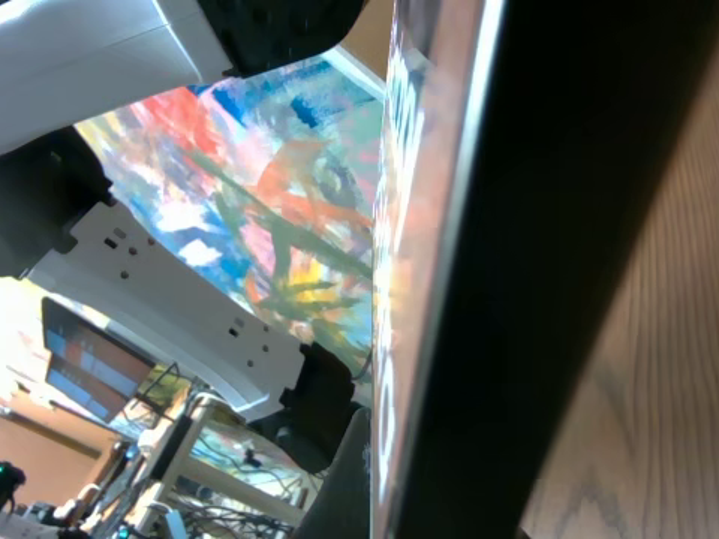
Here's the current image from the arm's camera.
Question: For this image, determine the depth of the surface at [71, 26]. In inches, please.
Answer: Around 7.8 inches

Question: which is nearer, the surface at [14, 387] or the surface at [51, 279]
Answer: The surface at [51, 279]

Question: What's the distance to the surface at [213, 39] from the camera position? In inches, please.
Answer: Around 7.4 inches

Question: In this picture, how far from the camera is the surface at [3, 415]? In inches, please.
Answer: Around 141.1 inches

Question: What depth would a depth sensor at the camera report for the surface at [232, 357]? In inches, please.
Answer: Around 14.4 inches

Question: Tell me how far into the scene the surface at [214, 169] sits, measured from the camera. In inches, please.
Answer: Around 43.4 inches

Question: How long would a straight line from the surface at [214, 169] to the surface at [232, 357] be? In inches, please.
Answer: Around 32.4 inches

